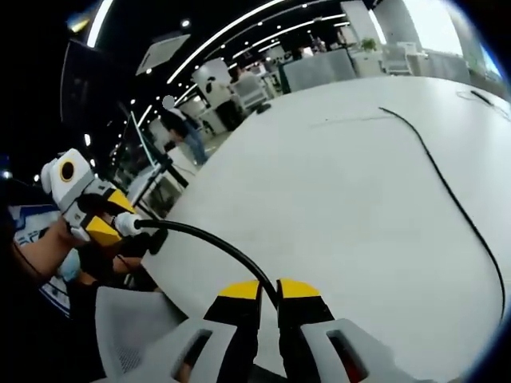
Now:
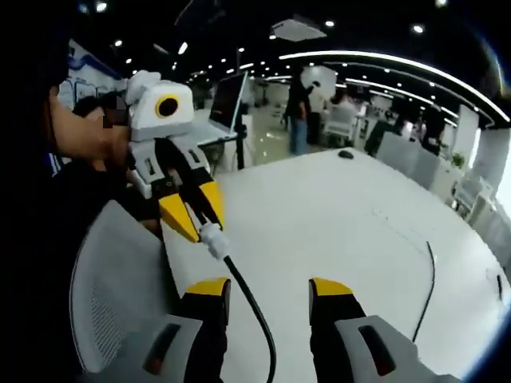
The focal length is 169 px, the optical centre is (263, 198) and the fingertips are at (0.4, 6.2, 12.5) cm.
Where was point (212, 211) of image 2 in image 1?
[120, 207]
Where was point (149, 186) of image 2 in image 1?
[81, 228]
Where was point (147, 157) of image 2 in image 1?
[75, 214]
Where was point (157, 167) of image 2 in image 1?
[82, 215]
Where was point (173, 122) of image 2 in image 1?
[79, 178]
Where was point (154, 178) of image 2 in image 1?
[80, 220]
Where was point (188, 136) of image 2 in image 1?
[94, 181]
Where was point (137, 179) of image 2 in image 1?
[74, 231]
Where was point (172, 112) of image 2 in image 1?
[72, 172]
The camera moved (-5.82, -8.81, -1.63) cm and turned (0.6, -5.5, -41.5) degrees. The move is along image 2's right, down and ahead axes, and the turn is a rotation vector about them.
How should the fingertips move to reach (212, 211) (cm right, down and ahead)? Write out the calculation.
Same point in image 1: (120, 207)
Lens distortion: too large to triangulate
Depth ≈ 15.9 cm
Right of the camera = (x - centre x) · depth / focal length = (212 - 263) · 15.9 / 169 = -4.8 cm
Down from the camera = (y - centre y) · depth / focal length = (211 - 198) · 15.9 / 169 = 1.2 cm
Offset = (right, down, depth) - fingertips = (-4.8, 1.2, 15.9) - (0.4, 6.2, 12.5) = (-5.2, -5.0, 3.4) cm
If I closed now, would that point be between the fingertips? no
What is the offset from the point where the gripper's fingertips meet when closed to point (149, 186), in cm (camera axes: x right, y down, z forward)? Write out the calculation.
Same point in image 1: (81, 228)
Lens distortion: too large to triangulate
Depth ≈ 13.3 cm
Right of the camera ≈ -10.7 cm
Down from the camera ≈ -1.1 cm
Offset = (right, down, depth) - fingertips = (-10.7, -1.1, 13.3) - (0.4, 6.2, 12.5) = (-11.1, -7.3, 0.8) cm
If I closed now, would that point be between the fingertips? no
